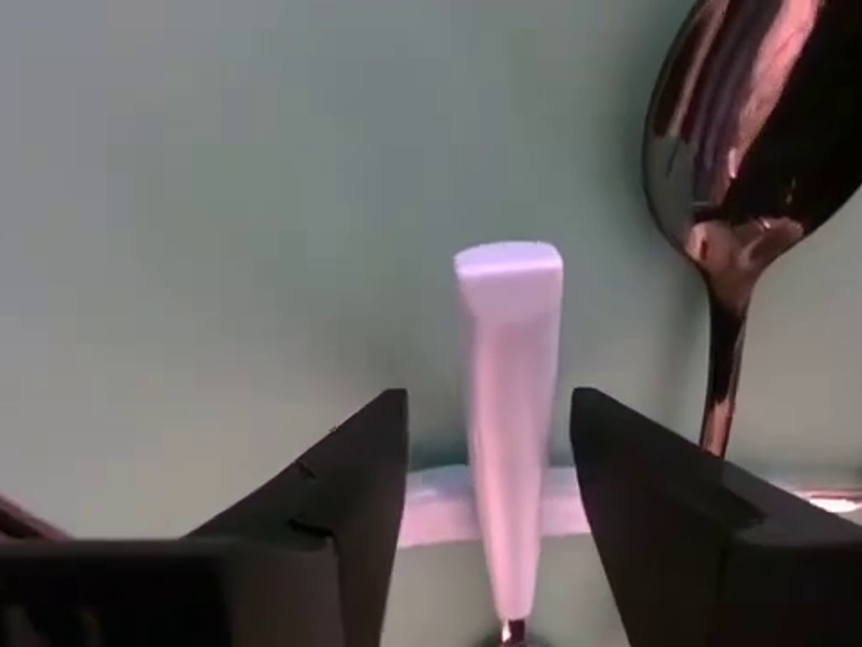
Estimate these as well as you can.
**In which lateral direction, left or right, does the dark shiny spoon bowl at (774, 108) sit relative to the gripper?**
Right

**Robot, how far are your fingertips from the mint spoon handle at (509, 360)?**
~2.0 centimeters

